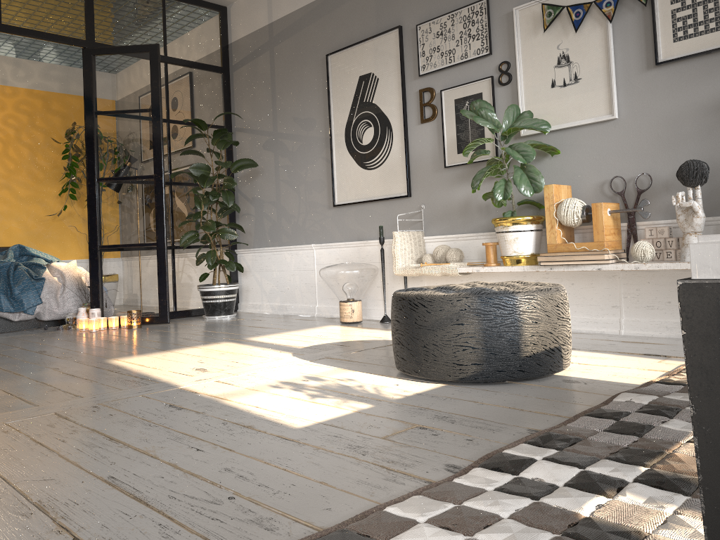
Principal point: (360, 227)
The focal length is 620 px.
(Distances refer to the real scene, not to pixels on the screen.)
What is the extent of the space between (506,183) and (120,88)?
11.1ft

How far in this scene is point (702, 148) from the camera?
121 inches

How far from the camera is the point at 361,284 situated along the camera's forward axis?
440cm

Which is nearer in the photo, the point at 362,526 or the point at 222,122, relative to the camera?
the point at 362,526

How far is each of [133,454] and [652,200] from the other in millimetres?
2752

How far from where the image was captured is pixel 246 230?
5.93m

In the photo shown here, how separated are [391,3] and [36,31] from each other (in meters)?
2.80

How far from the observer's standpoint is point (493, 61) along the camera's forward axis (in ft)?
12.9

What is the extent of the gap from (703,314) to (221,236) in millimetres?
4902

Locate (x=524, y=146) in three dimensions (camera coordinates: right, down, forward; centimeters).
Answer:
(89, -44, 337)

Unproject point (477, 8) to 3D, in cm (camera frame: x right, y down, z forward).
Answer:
(75, -140, 399)

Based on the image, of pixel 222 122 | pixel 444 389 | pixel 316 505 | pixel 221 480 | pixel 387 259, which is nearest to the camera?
pixel 316 505

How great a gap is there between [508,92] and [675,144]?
1.06 m

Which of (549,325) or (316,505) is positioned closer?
(316,505)

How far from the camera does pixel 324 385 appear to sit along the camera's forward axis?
2.41m

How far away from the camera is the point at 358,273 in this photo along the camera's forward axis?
433 cm

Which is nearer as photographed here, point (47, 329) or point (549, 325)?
point (549, 325)

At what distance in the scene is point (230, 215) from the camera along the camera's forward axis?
19.8 feet

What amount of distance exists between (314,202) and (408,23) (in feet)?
5.37

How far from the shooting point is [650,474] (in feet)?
4.20

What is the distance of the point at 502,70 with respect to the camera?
3872 mm

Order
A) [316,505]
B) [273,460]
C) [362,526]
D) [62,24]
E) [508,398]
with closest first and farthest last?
[362,526] < [316,505] < [273,460] < [508,398] < [62,24]

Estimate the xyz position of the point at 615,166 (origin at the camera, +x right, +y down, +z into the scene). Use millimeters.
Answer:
(1388, -328, 3377)
